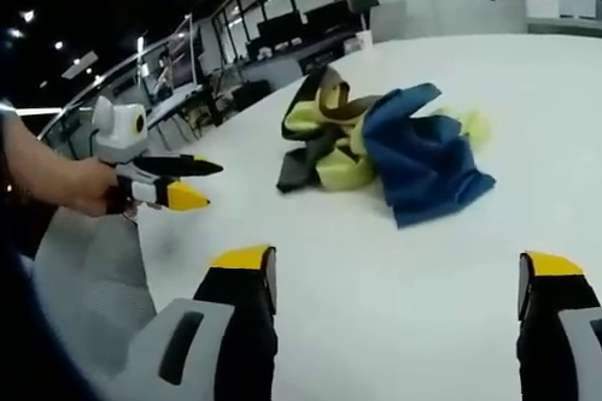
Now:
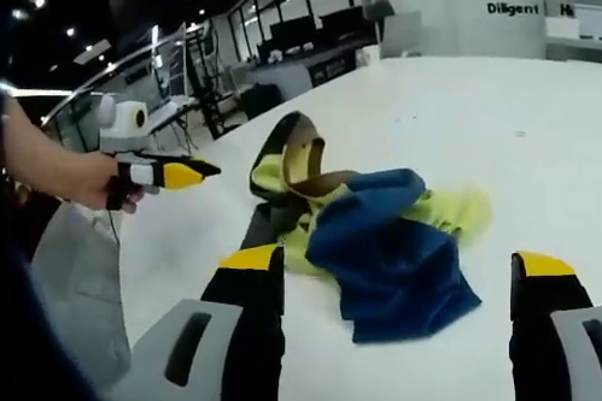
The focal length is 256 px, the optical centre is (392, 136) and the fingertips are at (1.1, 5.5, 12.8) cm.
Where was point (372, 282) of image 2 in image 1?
[409, 161]
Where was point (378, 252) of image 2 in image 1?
[412, 134]
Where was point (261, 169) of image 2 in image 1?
[294, 114]
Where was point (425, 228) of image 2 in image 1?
[447, 118]
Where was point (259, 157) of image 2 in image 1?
[292, 105]
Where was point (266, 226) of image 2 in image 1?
[299, 167]
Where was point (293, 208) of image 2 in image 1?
[330, 135]
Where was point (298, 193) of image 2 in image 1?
[333, 120]
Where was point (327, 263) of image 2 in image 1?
[375, 142]
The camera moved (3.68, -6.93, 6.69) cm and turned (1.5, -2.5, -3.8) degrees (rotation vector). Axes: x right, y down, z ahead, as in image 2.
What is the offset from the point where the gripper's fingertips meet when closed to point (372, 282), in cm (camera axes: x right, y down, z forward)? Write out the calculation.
In image 1: (409, 161)
Lens distortion: too large to triangulate
Depth by eye ≈ 15.2 cm
Right of the camera ≈ -1.4 cm
Down from the camera ≈ 9.8 cm
From the fingertips = (right, down, depth) - fingertips = (-1.4, 9.8, 15.2) - (1.1, 5.5, 12.8) = (-2.5, 4.3, 2.4) cm
Is that point where the fingertips would close? no
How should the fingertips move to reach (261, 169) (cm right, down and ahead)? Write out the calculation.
In image 1: (294, 114)
Lens distortion: too large to triangulate
Depth by eye ≈ 28.7 cm
Right of the camera ≈ -16.4 cm
Down from the camera ≈ 4.1 cm
From the fingertips = (right, down, depth) - fingertips = (-16.4, 4.1, 28.7) - (1.1, 5.5, 12.8) = (-17.5, -1.4, 15.9) cm
Is that point where the fingertips would close? no
